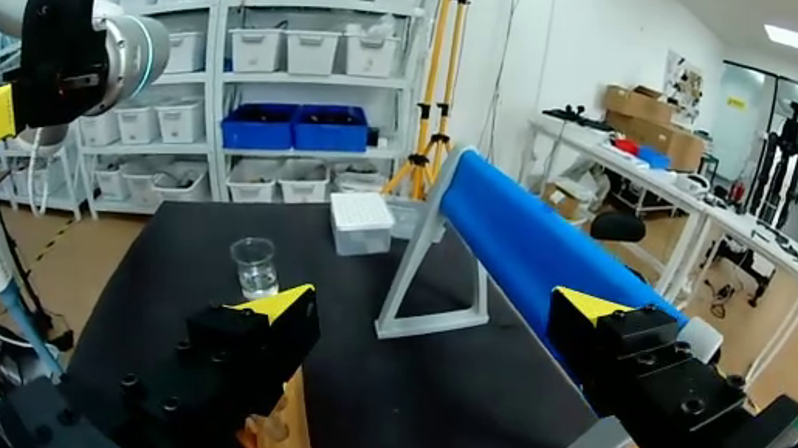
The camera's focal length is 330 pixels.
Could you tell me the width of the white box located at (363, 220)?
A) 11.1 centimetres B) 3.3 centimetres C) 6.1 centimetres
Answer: A
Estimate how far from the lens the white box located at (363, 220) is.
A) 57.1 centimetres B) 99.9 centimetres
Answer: A
